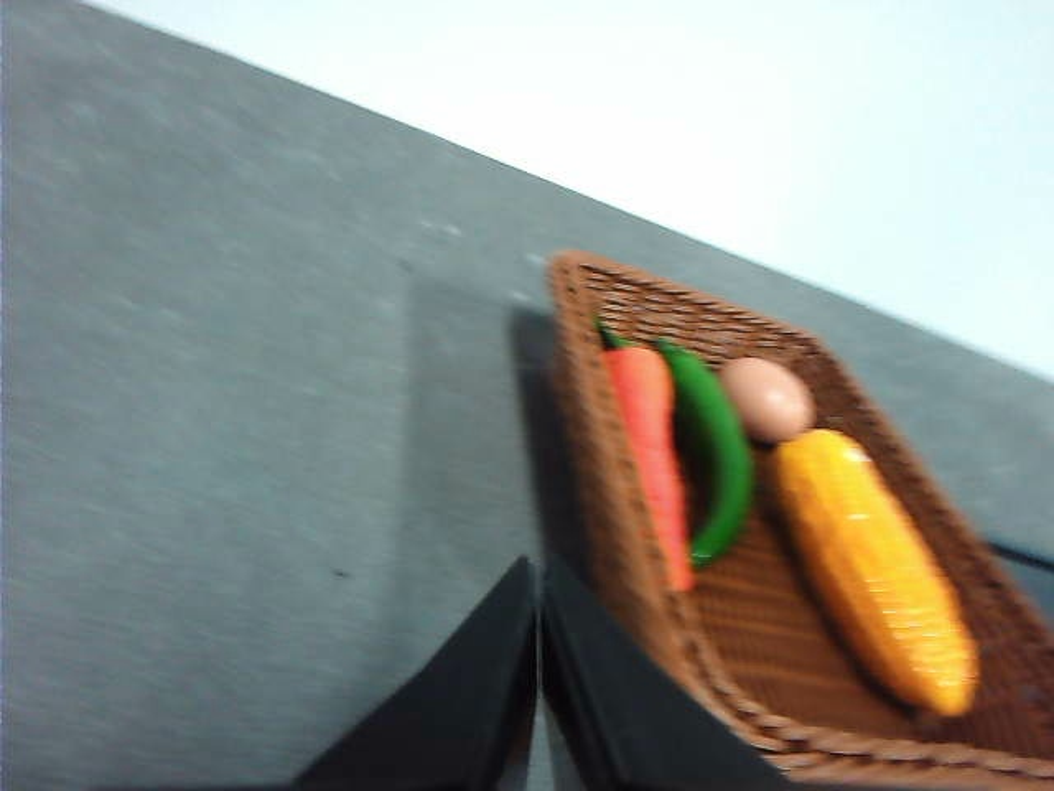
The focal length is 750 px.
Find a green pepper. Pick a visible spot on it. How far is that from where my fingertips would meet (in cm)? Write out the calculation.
Where the fingertips would meet: pixel (545, 576), depth: about 12.3 cm
Green pepper: pixel (717, 447), depth: about 36.7 cm
Forward = object depth - fingertip depth = 36.7 - 12.3 = 24.4 cm
Right of the fingertips: about 8.6 cm
Down from the fingertips: about -0.5 cm
Total distance = sqrt(forward^2 + right^2 + down^2) = sqrt(24.4^2 + 8.6^2 + (-0.5)^2) = 25.9 cm
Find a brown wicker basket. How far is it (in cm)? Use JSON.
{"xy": [659, 546], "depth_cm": 23.9}
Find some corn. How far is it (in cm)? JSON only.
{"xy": [873, 569], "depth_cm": 31.6}
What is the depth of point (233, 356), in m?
0.33
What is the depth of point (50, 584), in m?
0.22
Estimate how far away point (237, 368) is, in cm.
32.7
